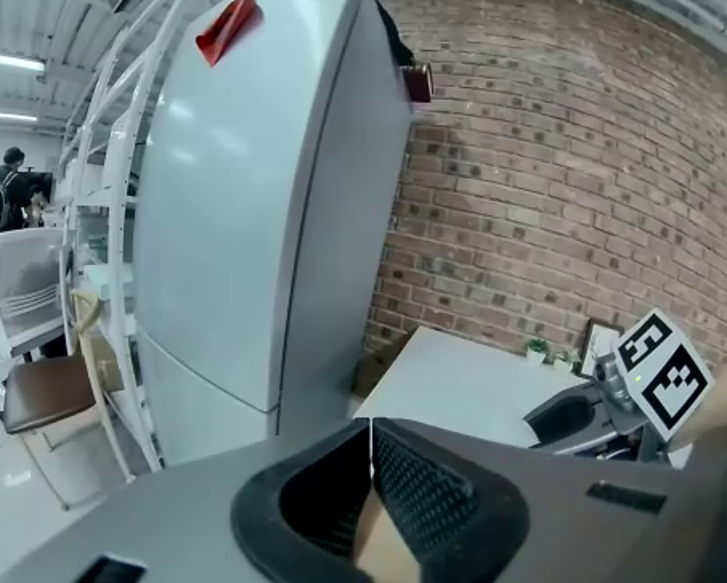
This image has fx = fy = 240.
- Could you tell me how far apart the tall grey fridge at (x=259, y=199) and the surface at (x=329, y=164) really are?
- 13.7 cm
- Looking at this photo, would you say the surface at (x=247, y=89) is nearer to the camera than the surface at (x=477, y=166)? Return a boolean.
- true
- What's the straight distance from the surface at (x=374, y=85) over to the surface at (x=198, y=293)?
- 54.5 cm
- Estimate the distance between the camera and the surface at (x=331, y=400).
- 72.7 cm
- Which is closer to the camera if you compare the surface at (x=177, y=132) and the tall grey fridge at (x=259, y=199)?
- the tall grey fridge at (x=259, y=199)
